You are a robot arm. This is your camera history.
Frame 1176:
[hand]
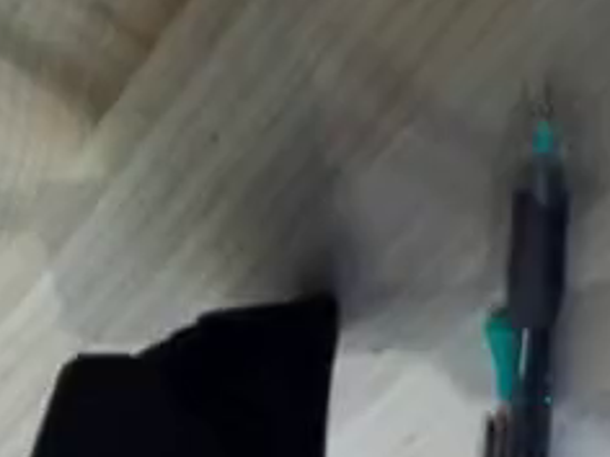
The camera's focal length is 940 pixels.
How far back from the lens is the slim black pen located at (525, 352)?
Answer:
Approx. 8.2 inches
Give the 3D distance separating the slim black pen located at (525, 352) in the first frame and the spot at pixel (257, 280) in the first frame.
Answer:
Approx. 2.5 inches
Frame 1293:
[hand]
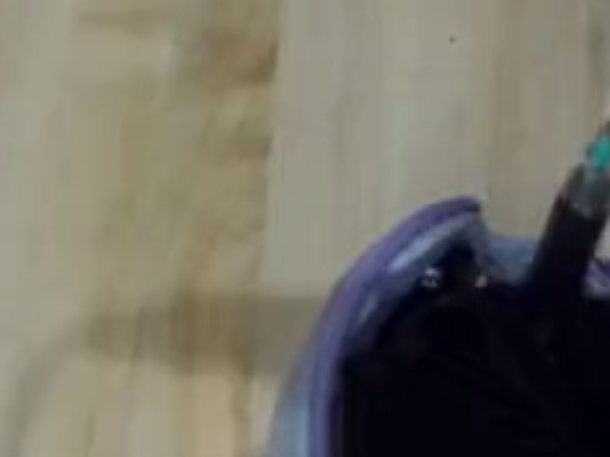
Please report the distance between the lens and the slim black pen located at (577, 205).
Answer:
Approx. 7.2 inches
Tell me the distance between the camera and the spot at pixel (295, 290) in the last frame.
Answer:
Approx. 14.8 inches
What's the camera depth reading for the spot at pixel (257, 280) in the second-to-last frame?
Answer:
Approx. 7.7 inches
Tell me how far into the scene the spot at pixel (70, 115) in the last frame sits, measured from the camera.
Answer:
Approx. 15.8 inches
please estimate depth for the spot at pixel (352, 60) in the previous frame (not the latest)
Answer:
Approx. 6.5 inches
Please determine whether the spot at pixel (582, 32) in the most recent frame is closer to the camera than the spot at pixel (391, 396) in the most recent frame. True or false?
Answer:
False
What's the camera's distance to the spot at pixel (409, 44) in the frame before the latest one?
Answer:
Approx. 6.5 inches
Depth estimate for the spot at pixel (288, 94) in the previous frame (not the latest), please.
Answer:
Approx. 6.7 inches
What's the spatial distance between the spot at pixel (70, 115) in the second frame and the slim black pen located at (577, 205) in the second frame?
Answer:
Approx. 10.6 inches
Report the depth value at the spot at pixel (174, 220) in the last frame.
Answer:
Approx. 15.2 inches
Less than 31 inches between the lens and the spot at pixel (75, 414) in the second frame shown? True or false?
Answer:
True
